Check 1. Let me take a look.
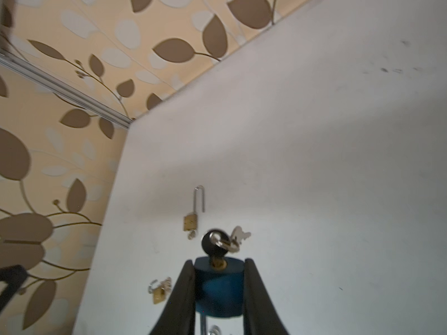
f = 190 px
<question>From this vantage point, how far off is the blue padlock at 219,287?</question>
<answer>That's 7.7 centimeters.</answer>
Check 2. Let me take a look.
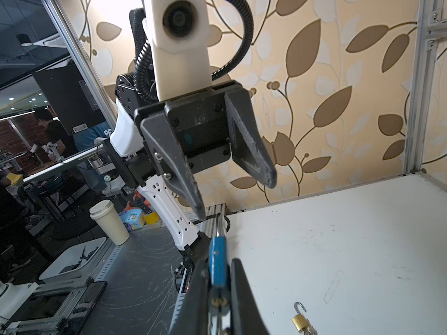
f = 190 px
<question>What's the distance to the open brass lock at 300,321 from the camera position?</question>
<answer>Looks like 42.0 centimeters.</answer>
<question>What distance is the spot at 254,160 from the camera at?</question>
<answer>It's about 15.4 centimeters away.</answer>
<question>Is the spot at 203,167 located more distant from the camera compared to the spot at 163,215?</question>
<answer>No.</answer>
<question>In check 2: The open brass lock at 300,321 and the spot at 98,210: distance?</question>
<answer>Straight line: 77.7 centimeters.</answer>
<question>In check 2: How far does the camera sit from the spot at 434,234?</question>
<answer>49.2 centimeters or so.</answer>
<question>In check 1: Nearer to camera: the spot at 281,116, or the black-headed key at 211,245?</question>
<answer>The black-headed key at 211,245 is closer.</answer>
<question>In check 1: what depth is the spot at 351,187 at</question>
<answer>The depth is 23.0 centimeters.</answer>
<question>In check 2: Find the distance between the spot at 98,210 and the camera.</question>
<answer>The camera is 76.4 centimeters from the spot at 98,210.</answer>
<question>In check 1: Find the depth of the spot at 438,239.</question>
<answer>The camera is 17.6 centimeters from the spot at 438,239.</answer>
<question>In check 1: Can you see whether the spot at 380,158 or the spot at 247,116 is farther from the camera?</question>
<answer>It's the spot at 247,116.</answer>
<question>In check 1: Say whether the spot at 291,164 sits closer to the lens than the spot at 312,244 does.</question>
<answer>No.</answer>
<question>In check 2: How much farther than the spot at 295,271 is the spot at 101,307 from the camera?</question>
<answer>Approximately 8.3 centimeters.</answer>
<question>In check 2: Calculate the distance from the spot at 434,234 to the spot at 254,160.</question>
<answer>About 63.7 centimeters apart.</answer>
